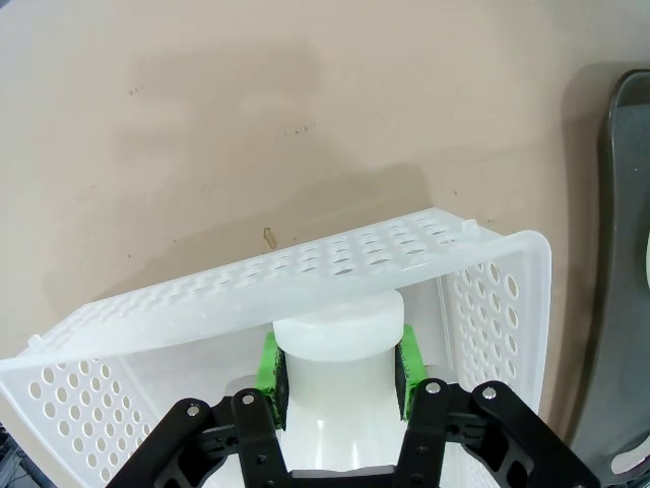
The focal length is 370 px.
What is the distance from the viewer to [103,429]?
5.95 inches

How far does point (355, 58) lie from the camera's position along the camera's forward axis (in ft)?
0.437

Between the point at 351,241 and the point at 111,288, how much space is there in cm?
12.1

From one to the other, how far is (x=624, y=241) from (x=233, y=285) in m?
0.210

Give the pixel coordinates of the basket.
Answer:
(305, 277)

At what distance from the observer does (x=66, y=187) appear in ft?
0.468

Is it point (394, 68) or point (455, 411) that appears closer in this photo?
point (455, 411)

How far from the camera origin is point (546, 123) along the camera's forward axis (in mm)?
144

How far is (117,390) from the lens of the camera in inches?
6.81

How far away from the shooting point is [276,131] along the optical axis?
0.466 feet

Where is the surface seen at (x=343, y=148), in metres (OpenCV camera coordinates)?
(0.008, -0.041, 0.146)

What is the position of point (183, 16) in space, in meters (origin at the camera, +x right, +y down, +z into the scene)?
(-0.058, -0.095, 0.122)

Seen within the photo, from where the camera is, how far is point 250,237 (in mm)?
157

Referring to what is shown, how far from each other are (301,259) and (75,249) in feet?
0.386

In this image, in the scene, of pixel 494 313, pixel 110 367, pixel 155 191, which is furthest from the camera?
pixel 110 367

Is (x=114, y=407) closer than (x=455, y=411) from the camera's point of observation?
No

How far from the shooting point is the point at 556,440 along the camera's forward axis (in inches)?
2.88

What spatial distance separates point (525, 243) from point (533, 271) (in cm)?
1.5
